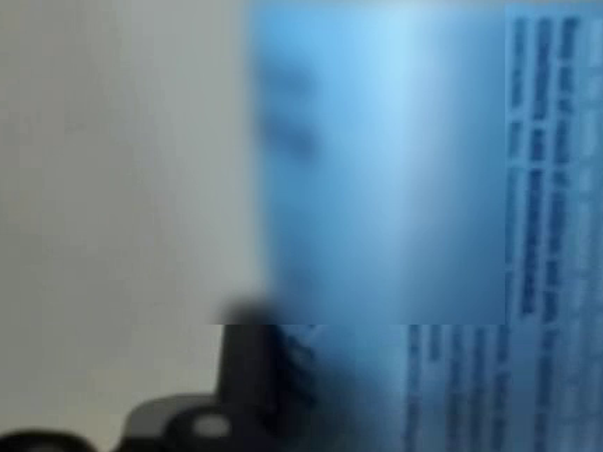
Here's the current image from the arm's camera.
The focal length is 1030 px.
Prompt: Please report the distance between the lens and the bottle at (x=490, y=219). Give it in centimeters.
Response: 12.9 cm

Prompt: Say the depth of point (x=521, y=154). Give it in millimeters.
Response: 127 mm

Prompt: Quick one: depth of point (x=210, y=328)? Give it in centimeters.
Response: 30.6 cm

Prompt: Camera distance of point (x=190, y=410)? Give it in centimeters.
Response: 12.5 cm

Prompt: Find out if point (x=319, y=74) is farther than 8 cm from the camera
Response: Yes

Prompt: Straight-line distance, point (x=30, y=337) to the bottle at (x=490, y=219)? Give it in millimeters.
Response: 213 mm

